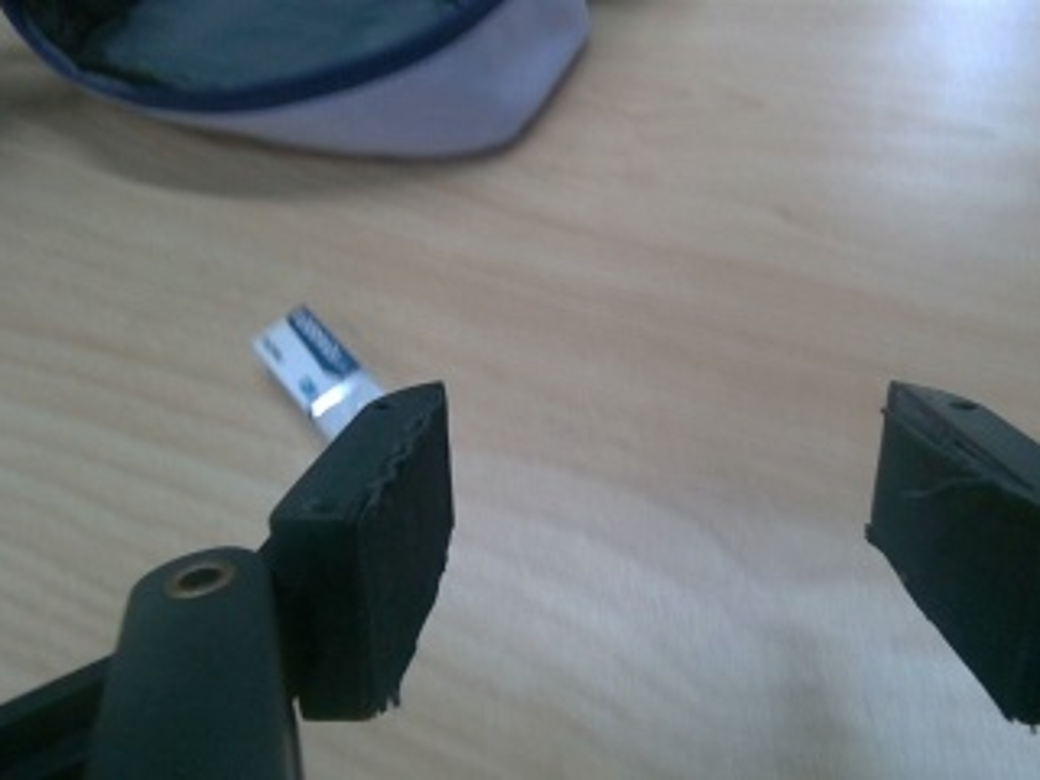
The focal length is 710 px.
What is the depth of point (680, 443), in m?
0.166
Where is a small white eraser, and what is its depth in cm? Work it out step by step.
Pixel: (329, 385)
Endpoints: (290, 391), (344, 344)
Size in the image = sqrt((344 - 290)**2 + (391 - 344)**2) = 72 px
Physical size ~ 1.7 cm
Distance = focal length * physical size / size in the image = 710 * 1.7 / 72 = 16.8 cm
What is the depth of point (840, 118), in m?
0.229
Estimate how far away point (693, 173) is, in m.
0.220
